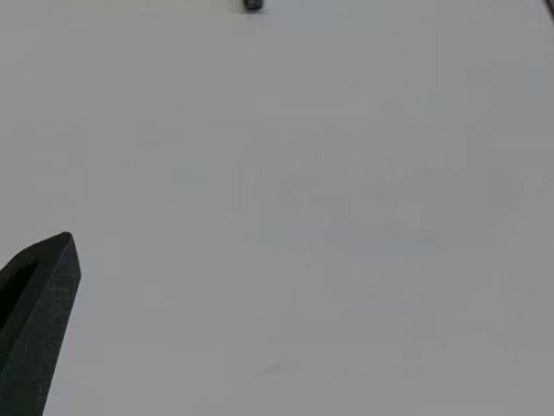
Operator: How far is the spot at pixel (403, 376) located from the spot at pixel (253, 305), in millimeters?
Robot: Approximately 74 millimeters.
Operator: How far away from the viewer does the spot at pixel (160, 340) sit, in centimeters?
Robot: Approximately 30.4 centimeters.
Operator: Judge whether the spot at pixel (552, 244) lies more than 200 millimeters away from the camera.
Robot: Yes.
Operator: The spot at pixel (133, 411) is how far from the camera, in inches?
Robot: Approximately 11.0 inches.
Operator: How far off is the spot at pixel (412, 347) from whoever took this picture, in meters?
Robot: Approximately 0.318 meters.
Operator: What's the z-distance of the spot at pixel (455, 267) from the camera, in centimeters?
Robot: Approximately 35.2 centimeters.
